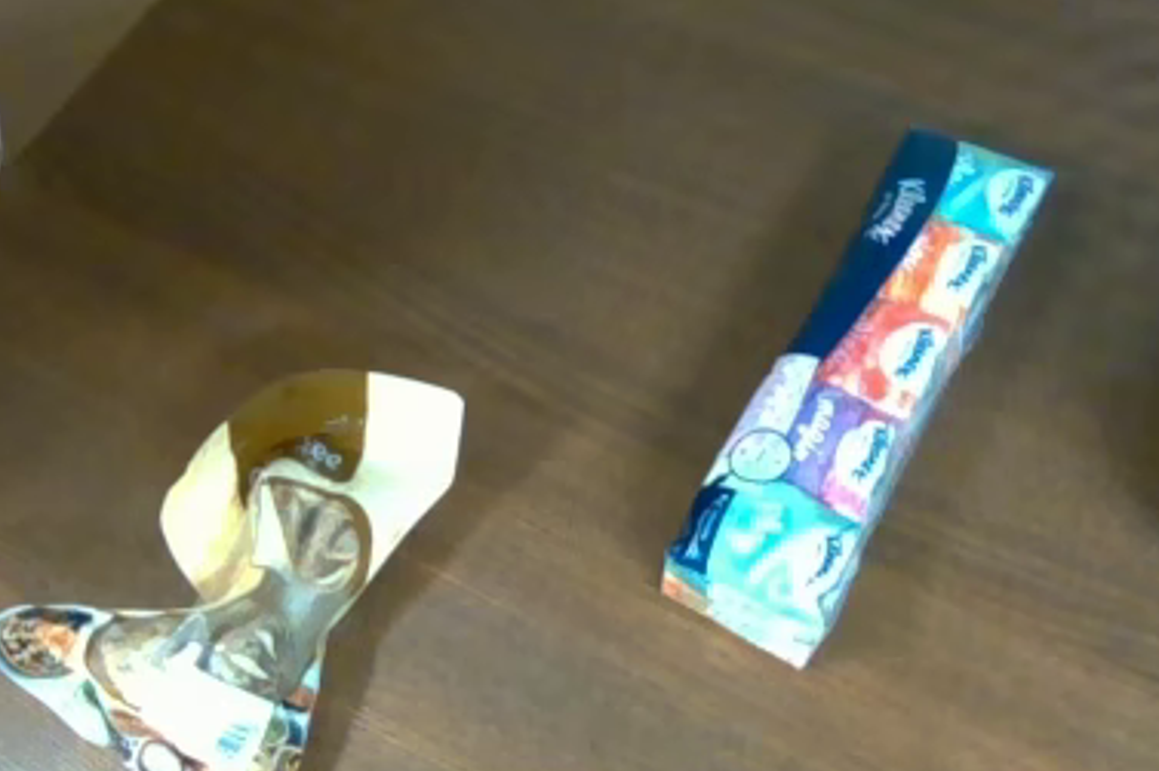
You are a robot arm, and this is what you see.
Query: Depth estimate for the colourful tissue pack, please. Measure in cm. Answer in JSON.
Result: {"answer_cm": 40.0}
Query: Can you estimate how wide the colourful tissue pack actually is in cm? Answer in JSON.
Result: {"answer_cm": 6.4}
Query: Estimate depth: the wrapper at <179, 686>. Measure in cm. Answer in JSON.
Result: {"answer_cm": 40.8}
